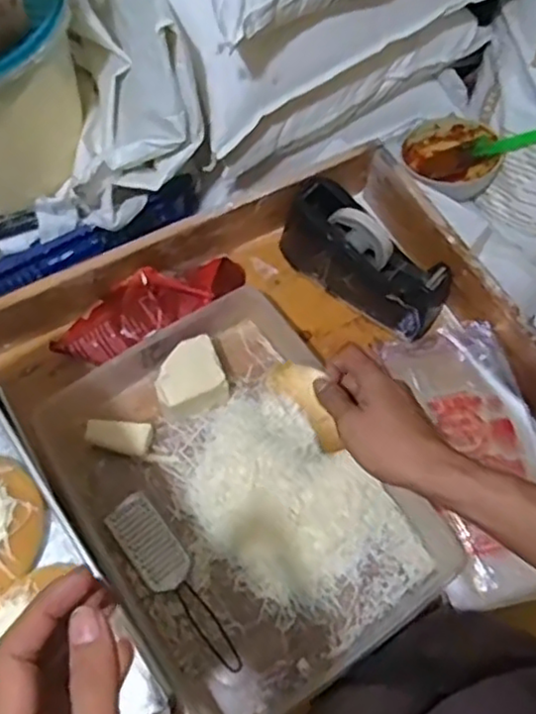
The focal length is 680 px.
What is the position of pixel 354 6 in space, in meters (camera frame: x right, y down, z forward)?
(0.101, -0.412, 0.766)

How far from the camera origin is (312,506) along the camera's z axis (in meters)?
0.714

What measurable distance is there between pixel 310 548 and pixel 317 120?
0.573 m

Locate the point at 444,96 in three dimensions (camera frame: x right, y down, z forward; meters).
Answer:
(0.278, -0.414, 1.056)

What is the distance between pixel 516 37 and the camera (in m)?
0.932

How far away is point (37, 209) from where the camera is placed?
93.5 centimetres

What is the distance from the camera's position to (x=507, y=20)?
943 millimetres

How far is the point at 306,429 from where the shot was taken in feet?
2.038

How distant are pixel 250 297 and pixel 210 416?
140mm

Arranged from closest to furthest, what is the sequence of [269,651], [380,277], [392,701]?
[392,701] → [269,651] → [380,277]

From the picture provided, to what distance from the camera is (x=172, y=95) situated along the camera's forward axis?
0.751 metres

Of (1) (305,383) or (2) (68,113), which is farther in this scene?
(2) (68,113)

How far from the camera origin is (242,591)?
0.696 meters

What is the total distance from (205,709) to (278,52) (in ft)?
2.288

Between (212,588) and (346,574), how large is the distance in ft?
0.434

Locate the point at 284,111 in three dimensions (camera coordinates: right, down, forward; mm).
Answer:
(22, -326, 874)

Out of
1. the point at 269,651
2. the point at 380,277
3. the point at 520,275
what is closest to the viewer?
the point at 269,651

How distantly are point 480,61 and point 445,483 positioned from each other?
80.1 cm

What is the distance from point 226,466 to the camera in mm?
735

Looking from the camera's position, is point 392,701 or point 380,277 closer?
point 392,701

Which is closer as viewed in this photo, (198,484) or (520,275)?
(198,484)

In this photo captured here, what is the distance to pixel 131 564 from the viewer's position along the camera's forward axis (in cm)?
70.0

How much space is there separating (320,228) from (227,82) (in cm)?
21.9
